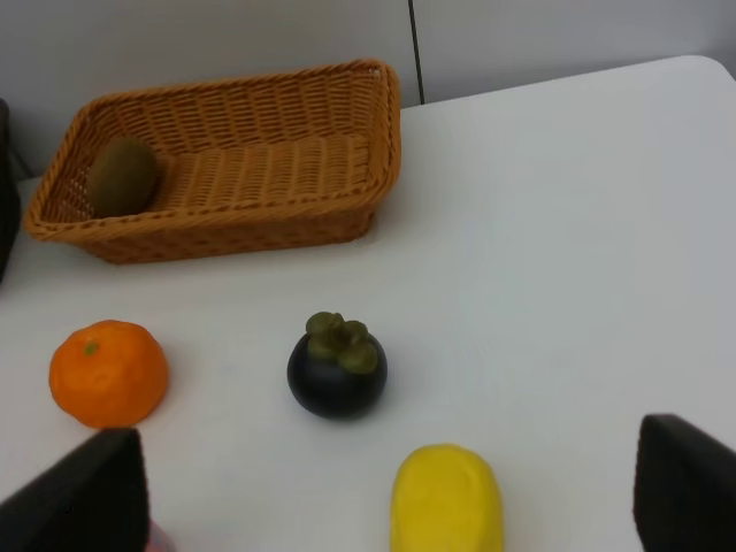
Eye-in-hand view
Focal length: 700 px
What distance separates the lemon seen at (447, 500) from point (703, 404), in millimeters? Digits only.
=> 185
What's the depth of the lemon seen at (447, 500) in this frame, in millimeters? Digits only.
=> 335
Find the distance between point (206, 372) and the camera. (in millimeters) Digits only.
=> 488
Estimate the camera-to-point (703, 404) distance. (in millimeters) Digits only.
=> 421
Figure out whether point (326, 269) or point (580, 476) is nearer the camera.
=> point (580, 476)
